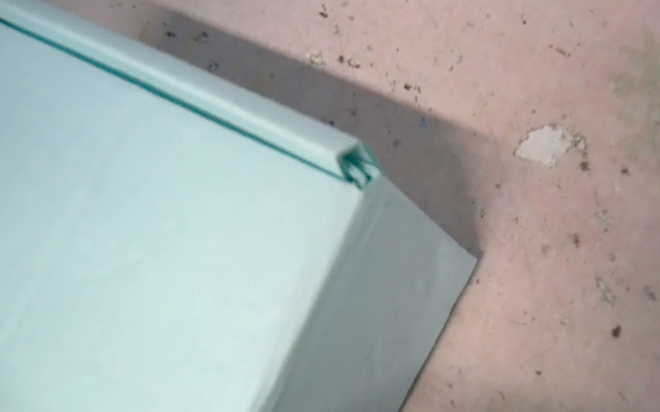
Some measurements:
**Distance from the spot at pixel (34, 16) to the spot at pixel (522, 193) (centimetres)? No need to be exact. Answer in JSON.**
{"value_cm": 11}

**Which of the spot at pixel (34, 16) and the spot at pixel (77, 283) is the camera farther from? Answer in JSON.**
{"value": "spot at pixel (34, 16)"}

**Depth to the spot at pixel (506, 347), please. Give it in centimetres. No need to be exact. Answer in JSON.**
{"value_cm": 9}

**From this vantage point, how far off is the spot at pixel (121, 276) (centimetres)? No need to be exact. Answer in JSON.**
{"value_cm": 9}

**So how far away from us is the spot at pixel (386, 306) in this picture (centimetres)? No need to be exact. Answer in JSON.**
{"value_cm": 9}

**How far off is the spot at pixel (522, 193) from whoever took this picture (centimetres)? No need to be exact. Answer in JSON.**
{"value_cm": 11}

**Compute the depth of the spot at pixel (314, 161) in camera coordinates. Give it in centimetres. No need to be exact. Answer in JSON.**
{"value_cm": 8}

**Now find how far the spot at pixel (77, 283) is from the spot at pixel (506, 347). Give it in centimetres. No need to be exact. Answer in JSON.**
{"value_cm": 9}

